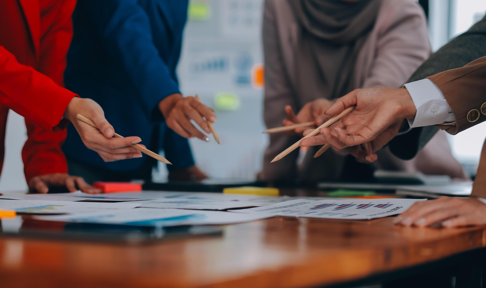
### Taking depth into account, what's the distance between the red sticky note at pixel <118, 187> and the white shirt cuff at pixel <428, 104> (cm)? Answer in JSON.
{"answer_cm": 53.6}

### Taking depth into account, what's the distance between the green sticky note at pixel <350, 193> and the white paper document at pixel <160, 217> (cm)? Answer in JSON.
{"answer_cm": 44.6}

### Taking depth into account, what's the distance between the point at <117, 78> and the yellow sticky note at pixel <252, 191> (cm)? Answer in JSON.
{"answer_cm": 49.0}

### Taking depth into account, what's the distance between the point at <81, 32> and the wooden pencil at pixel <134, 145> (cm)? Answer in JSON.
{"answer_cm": 47.2}

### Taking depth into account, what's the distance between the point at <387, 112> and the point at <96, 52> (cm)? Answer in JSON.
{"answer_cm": 73.1}

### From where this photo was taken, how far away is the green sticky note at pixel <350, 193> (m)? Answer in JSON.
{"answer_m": 0.977}

